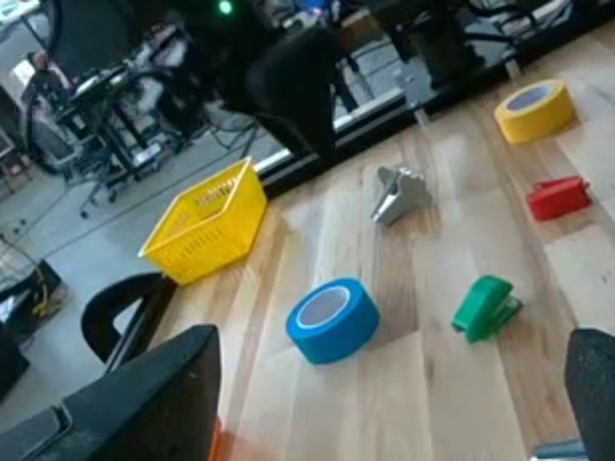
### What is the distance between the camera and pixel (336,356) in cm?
39.0 centimeters

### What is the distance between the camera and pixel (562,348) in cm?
29.3 centimeters

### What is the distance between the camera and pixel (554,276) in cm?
33.5 centimeters

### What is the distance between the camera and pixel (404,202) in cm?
51.0 centimeters

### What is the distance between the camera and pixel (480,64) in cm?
67.8 centimeters

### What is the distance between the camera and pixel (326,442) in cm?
32.8 centimeters

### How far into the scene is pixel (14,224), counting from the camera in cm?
421.1 centimeters

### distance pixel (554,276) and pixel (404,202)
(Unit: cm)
18.8 centimeters

